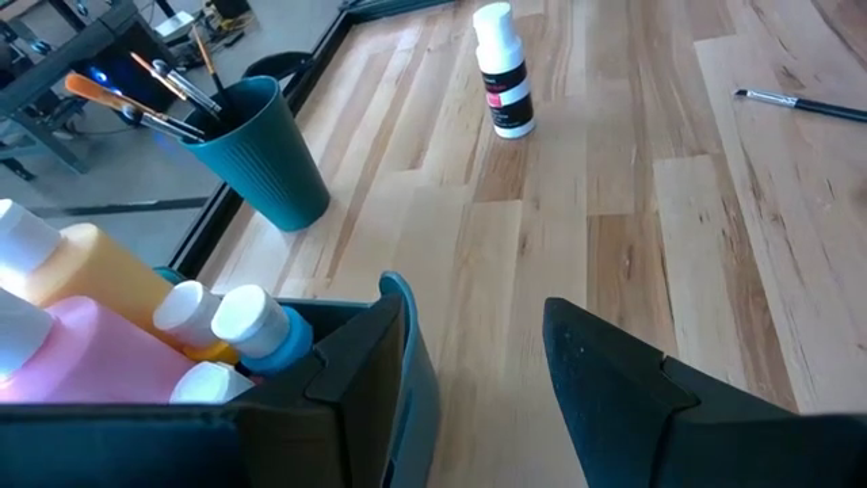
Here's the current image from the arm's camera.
If the white bottle seen at (497, 52) is the reference, is the small paint bottle seen at (263, 327) farther from the camera or closer? -> closer
With the black label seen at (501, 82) as the goal, is the required motion of the teal cup to the left or to the right in the image? -> right
For a robot that picked up the small paint bottle seen at (263, 327), which way would it carry it to reach the white bottle seen at (497, 52), left or right in the frame? -> right
Picture-wise, does getting the black label to the small paint bottle seen at (263, 327) require moving it down or up? -> down
Judging by the image, which way, down or up, should the teal cup go to reach the white bottle seen at (497, 52)? -> up
In comparison to the teal cup, how is the small paint bottle seen at (263, 327) placed relative to the camera: farther or closer? -> closer
Would a 110 mm advance along the gripper axis move the fingertips beyond the level of the black label? -> No.
